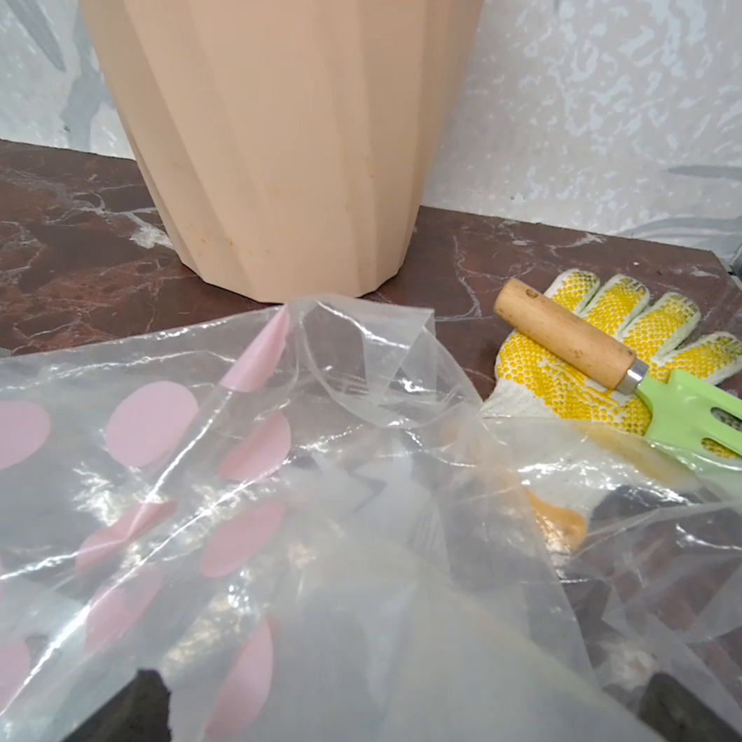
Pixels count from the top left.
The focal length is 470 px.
1. Test item: indicate whether the green garden fork near x=711, y=422 is located left or right of the gripper.
right
2. Should the jaws be shifted right to match up with the yellow-dotted glove near x=667, y=319? (Y/N)
Y
3. With 280 millimetres more along my pointing direction, would I still be short of the green garden fork near x=711, y=422? (Y/N)
N
